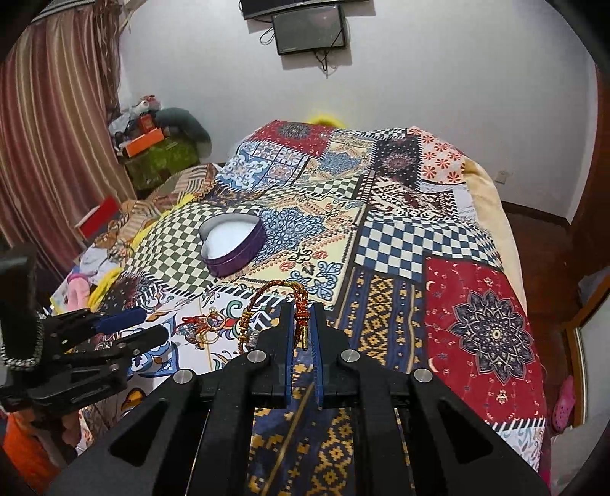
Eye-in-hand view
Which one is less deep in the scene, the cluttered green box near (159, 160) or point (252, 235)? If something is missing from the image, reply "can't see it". Point (252, 235).
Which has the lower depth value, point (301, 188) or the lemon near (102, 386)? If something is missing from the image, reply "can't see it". can't see it
